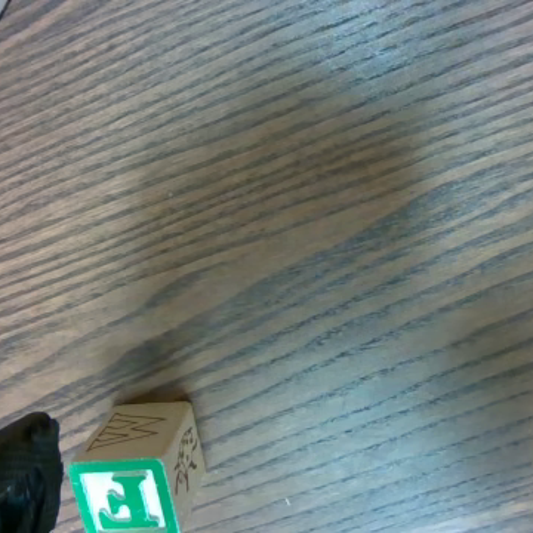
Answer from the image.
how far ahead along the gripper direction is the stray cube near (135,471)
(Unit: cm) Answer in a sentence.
Along the gripper's pointing direction, the stray cube near (135,471) lies ahead of the fingertips by 3.0 cm.
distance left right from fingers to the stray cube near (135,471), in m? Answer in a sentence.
Compared with the fingertips, the stray cube near (135,471) sits off to the side by 0.052 m to the left.
